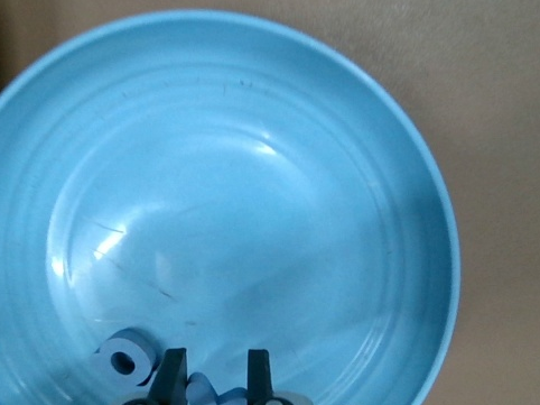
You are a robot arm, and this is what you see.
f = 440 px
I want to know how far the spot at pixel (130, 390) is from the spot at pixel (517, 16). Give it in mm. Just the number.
223
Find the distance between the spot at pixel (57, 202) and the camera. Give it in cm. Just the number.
17.8
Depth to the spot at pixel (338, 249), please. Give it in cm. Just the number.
18.3
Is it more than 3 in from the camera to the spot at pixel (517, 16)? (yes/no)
Yes.
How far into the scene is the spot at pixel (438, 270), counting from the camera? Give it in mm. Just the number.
167
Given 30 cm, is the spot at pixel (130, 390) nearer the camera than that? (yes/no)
Yes.
